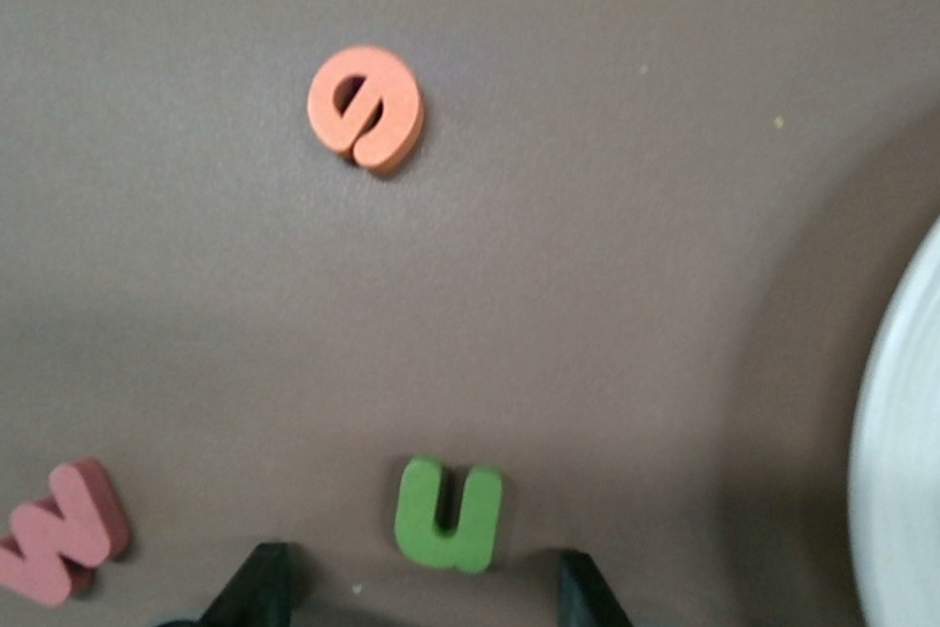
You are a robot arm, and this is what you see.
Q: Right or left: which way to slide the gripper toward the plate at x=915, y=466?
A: right
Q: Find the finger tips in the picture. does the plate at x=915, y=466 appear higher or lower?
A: higher
